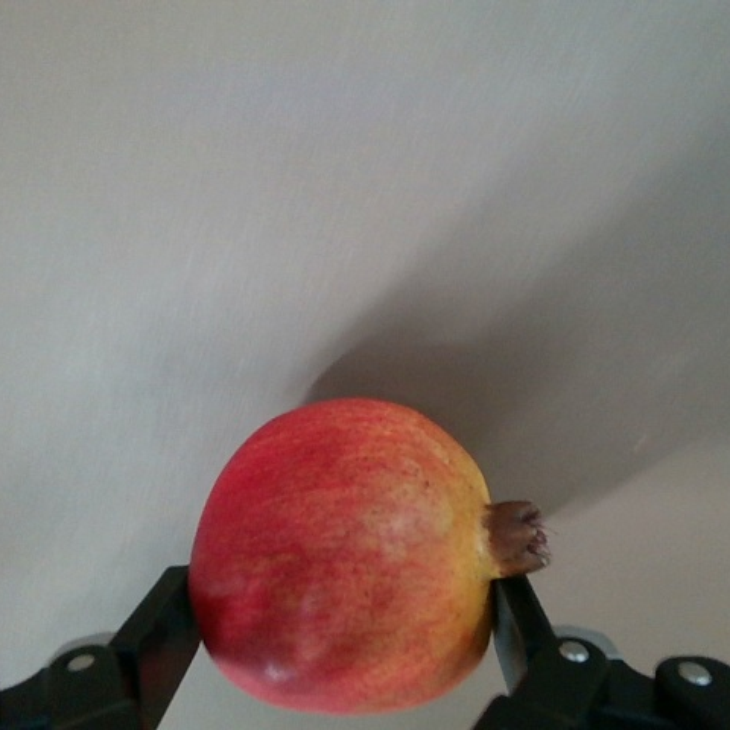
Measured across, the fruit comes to 7.3 cm.
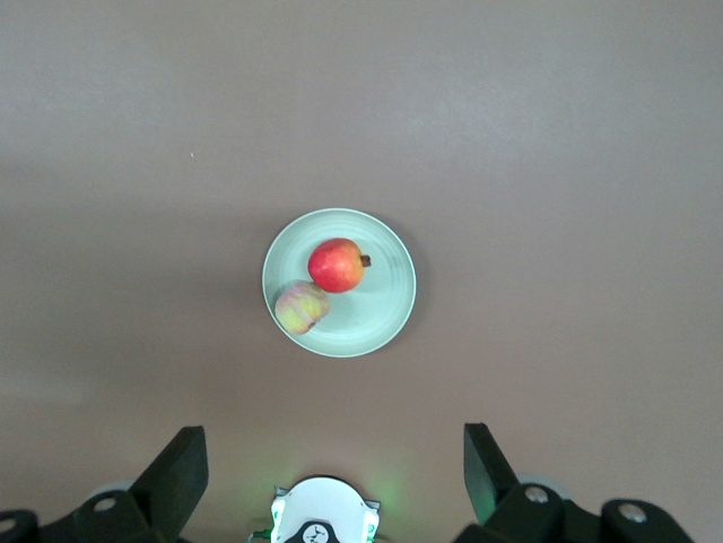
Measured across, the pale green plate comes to 22.5 cm.
